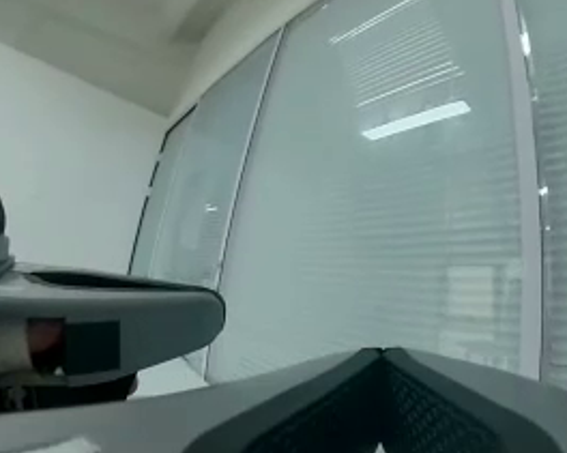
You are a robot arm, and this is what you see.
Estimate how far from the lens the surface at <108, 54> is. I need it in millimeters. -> 2857 mm
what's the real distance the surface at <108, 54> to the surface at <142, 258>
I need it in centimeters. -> 194.9 cm
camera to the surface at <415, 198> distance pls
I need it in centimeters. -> 60.1 cm
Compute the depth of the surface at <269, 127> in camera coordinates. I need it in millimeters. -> 1217 mm
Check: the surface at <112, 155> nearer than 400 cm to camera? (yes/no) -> yes
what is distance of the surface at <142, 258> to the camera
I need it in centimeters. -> 243.1 cm
